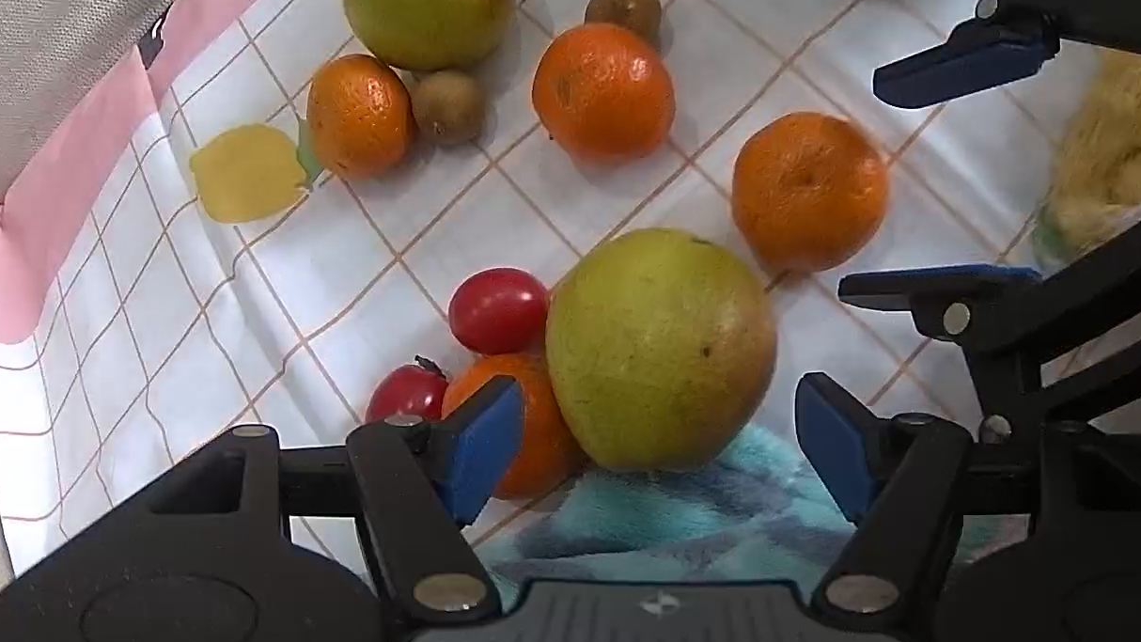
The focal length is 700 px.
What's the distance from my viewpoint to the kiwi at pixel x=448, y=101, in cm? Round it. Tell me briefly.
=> The depth of the kiwi at pixel x=448, y=101 is 23 cm.
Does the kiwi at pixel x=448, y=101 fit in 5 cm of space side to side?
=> Yes.
